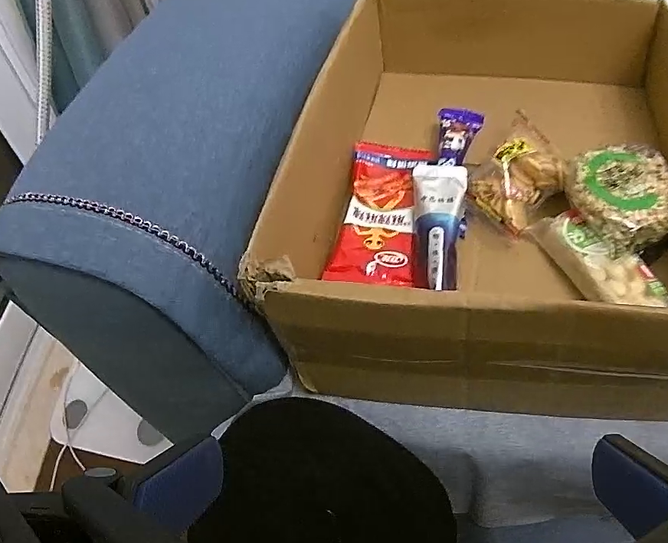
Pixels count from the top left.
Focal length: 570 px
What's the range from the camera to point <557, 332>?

approx. 10.3 in

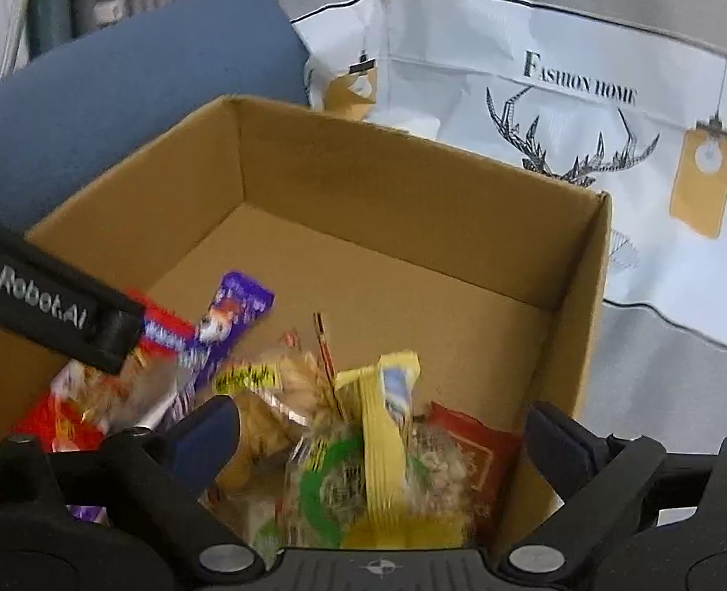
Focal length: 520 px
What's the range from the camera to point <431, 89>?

approx. 21.0 in

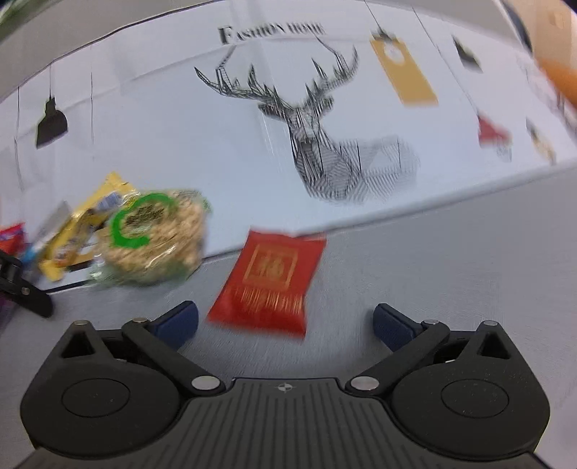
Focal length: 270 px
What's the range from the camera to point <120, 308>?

approx. 5.7 in

